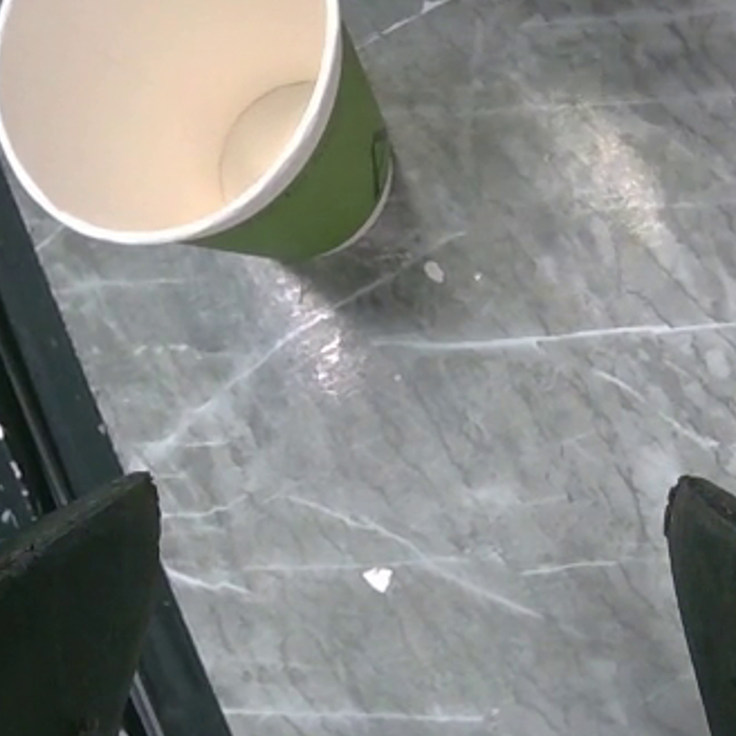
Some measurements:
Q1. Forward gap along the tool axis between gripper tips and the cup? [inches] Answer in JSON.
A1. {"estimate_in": 6.5}

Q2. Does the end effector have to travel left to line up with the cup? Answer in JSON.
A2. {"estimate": true}

